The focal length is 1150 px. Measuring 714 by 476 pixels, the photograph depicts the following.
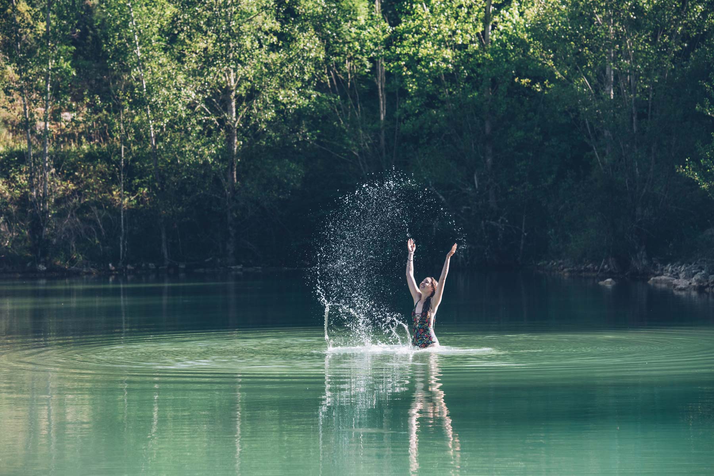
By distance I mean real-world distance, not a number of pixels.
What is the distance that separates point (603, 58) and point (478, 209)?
12.6m

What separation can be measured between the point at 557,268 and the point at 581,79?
1016cm

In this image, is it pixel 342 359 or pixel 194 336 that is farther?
pixel 194 336

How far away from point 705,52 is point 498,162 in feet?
56.6

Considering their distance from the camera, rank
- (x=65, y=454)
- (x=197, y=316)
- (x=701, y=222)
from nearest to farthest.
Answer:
(x=65, y=454)
(x=197, y=316)
(x=701, y=222)

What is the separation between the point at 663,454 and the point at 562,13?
157 feet

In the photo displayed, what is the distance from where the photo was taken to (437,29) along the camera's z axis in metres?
63.2

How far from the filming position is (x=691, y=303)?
114 feet

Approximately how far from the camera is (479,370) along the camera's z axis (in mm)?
18531

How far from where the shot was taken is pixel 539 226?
64.1 meters

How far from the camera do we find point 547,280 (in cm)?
5016

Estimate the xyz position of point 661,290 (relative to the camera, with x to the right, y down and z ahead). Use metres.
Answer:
(11.16, 1.93, 42.34)

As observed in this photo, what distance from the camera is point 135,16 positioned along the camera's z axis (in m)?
63.8

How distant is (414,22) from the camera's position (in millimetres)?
64188

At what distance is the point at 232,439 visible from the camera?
12266 mm

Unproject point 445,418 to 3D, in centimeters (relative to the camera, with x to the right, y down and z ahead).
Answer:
(103, 211, 1349)

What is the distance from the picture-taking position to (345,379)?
17.4 m

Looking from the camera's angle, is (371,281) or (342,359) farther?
(371,281)

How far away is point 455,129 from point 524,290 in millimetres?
23279

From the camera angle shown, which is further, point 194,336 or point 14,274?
point 14,274

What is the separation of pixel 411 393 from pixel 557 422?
112 inches

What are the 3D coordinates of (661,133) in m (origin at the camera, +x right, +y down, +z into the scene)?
(13.52, -4.62, 51.16)

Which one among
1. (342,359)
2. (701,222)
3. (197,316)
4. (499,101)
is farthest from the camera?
(499,101)
